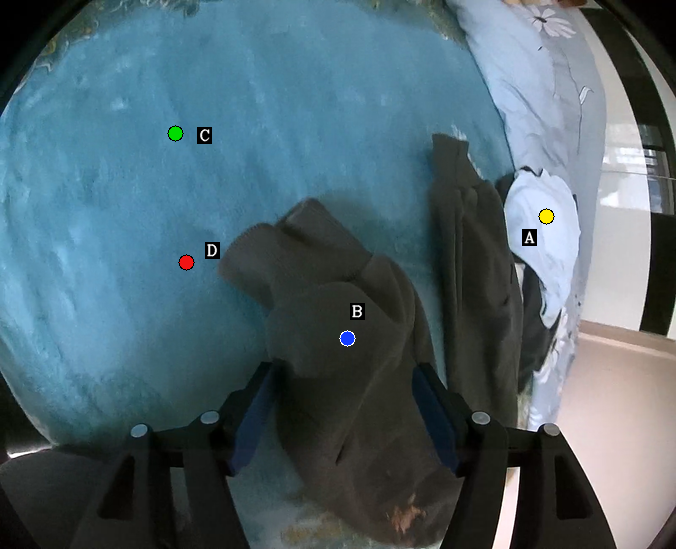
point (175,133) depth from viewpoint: 0.101 metres
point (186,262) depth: 0.117 metres
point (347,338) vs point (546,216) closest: Point (347,338)
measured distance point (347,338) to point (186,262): 0.092 metres
